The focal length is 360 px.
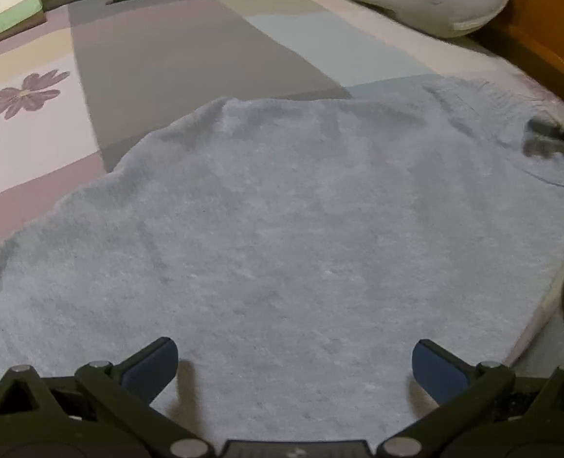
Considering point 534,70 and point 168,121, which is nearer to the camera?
point 168,121

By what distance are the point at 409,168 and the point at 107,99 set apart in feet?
0.924

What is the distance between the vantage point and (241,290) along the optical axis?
0.190m

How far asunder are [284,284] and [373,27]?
51.2 cm

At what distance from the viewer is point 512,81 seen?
0.495 meters

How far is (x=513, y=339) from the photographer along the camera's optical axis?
183 millimetres

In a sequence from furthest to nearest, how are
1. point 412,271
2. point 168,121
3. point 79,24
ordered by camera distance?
point 79,24, point 168,121, point 412,271

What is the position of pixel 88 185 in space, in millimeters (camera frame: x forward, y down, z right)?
(214, -30, -127)

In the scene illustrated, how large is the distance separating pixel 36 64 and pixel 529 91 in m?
0.751

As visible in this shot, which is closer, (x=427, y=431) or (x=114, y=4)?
(x=427, y=431)

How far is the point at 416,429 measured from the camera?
62 millimetres

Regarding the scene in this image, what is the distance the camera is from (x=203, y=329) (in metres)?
0.174

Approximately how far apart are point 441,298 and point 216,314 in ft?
0.428

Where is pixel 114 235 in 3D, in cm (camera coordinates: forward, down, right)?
(20.0, 0.2, -10.0)

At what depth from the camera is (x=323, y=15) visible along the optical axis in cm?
52.4

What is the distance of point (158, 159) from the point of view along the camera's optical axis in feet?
0.776

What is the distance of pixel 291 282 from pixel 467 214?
15.0 cm

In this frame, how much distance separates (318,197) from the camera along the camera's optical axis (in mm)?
239

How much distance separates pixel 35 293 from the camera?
0.555ft

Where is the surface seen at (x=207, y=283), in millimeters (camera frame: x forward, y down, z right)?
(190, 29, -40)

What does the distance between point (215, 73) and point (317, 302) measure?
0.271 meters

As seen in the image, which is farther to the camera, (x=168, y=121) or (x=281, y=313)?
(x=168, y=121)

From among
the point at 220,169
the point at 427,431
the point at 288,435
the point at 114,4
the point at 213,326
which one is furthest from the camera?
the point at 114,4
